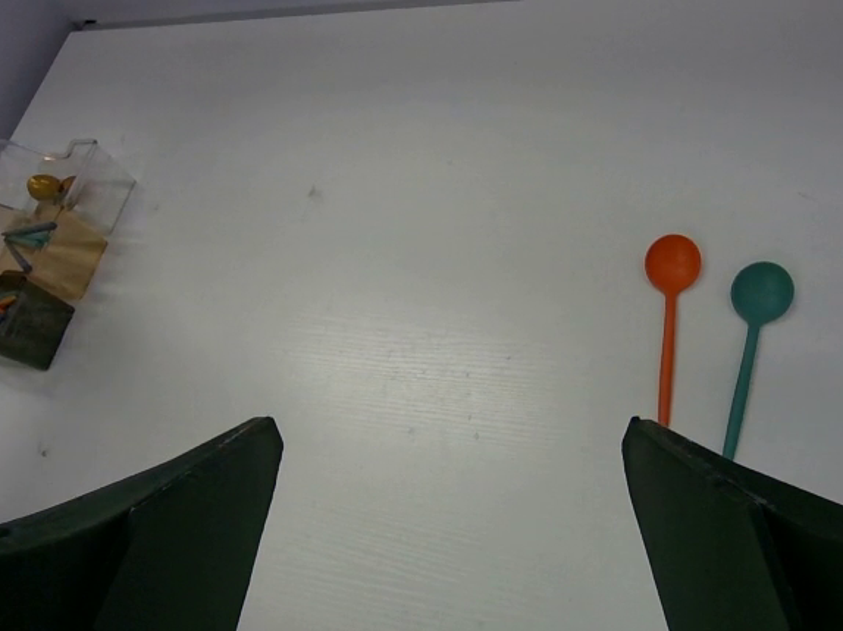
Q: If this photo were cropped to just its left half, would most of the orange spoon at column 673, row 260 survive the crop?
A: no
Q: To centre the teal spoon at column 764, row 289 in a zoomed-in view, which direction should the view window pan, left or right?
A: right
